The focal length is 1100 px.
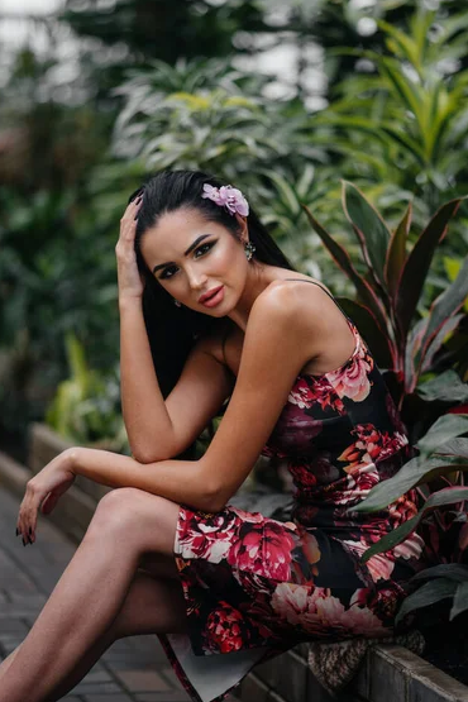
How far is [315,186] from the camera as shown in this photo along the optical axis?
432 cm

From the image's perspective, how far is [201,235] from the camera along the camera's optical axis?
2458mm

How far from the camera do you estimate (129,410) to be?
2592 millimetres

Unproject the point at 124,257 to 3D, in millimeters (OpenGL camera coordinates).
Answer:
(-262, 224, -2640)

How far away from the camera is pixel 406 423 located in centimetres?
296

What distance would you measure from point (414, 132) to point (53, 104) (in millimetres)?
4284

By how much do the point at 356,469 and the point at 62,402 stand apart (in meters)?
3.60

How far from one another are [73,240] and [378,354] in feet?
14.6

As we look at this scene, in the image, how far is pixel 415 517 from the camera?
2.12m

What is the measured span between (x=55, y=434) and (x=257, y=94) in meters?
1.97

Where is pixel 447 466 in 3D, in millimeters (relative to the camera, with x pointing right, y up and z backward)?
(418, -226, -2158)

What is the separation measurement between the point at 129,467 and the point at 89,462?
0.38 ft

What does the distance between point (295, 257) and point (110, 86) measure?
348cm

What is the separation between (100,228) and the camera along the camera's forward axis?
7.24 m

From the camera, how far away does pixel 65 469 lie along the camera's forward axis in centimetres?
262

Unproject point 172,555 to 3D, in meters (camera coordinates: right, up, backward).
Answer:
(-0.13, -0.45, -2.42)

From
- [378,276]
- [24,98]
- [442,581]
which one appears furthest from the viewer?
[24,98]

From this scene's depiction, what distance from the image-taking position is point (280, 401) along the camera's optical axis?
2.39 metres

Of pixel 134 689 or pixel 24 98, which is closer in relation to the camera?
pixel 134 689

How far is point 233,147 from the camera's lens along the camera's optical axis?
432cm

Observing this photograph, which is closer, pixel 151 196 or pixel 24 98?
pixel 151 196

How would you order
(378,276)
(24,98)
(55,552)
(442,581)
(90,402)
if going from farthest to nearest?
(24,98) → (90,402) → (55,552) → (378,276) → (442,581)

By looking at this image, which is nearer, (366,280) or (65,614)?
(65,614)
